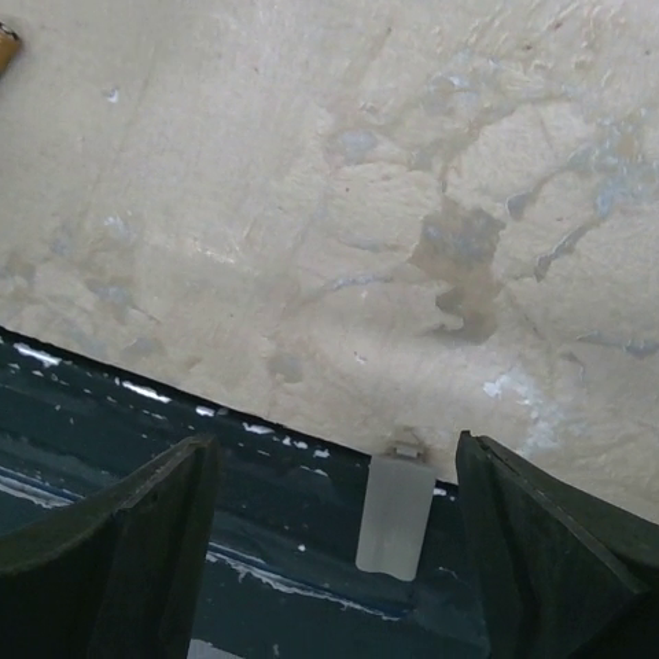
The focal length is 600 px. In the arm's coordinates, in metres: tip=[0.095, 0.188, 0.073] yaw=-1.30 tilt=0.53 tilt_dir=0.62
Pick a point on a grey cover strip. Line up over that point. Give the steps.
Grey cover strip: pixel (396, 511)
Spot straight below the gripper: (376, 355)
Error right in the picture ≈ 0.010 m
Error up in the picture ≈ -0.059 m
Picture right, in the arm's axes = (cos(yaw), sin(yaw)) = (cos(-1.30), sin(-1.30)) = (0.267, -0.964)
Picture up, in the arm's axes = (-sin(yaw), cos(yaw)) = (0.964, 0.267)
Move = error right × picture right + error up × picture up = 0.010 × (0.267, -0.964) + (-0.059) × (0.964, 0.267) = (-0.054, -0.025) m
New position = tip + move = (0.095, 0.188) + (-0.054, -0.025) = (0.041, 0.163) m
Distance to move = √((-0.054)² + (-0.025)²) = 0.060 m
Lined up before the move (within 0.02 m)? 0.060 ≥ 0.02, so no
